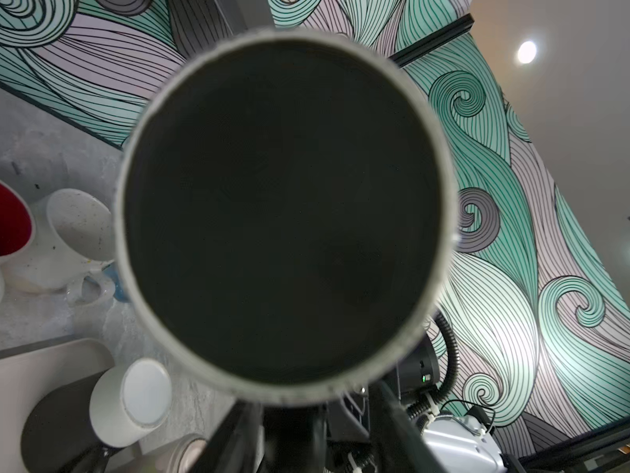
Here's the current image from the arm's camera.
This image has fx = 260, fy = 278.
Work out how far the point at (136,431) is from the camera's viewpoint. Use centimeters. Roughly 24.8 cm.
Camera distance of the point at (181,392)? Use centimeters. Roughly 45.0 cm.
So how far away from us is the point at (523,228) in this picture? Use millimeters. Roughly 700 mm.
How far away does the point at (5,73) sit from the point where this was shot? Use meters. Roughly 0.406 m.
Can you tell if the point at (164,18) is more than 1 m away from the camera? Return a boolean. False
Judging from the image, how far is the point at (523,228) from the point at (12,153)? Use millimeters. Roughly 1018 mm.
